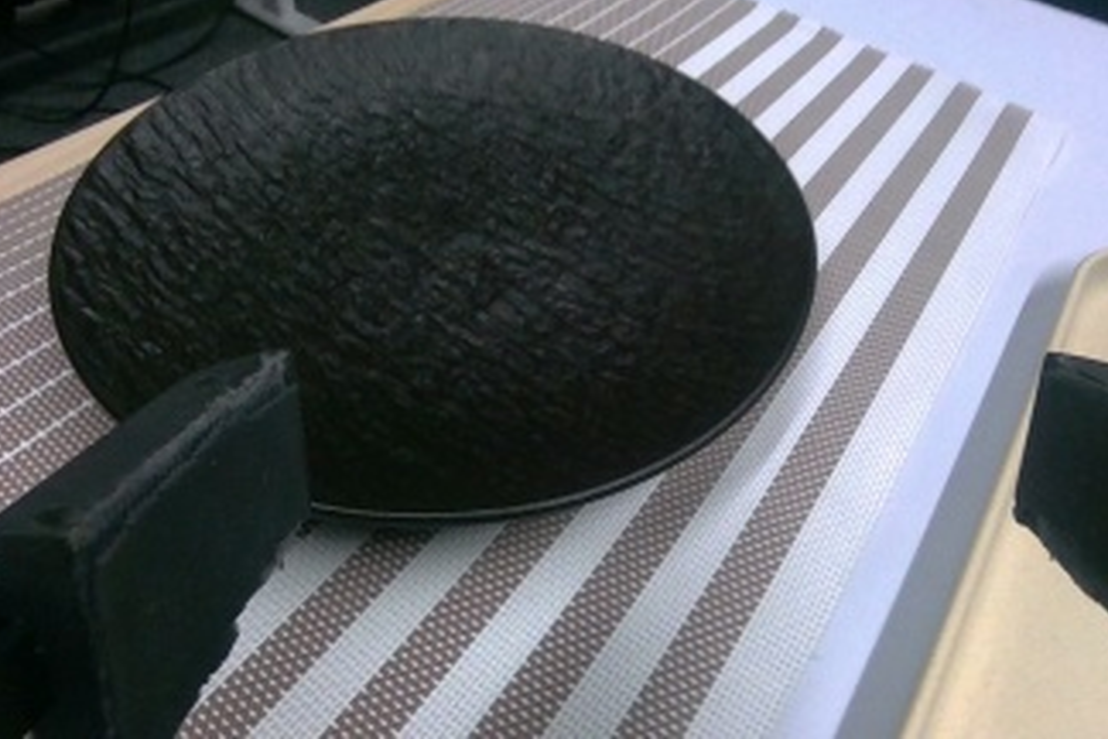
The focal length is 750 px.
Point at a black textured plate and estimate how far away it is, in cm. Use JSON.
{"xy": [453, 203], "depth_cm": 23.5}
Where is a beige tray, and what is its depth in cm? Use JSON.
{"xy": [1041, 672], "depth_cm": 15.8}
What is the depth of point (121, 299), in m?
0.182
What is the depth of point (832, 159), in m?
0.286
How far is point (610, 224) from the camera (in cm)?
23.3
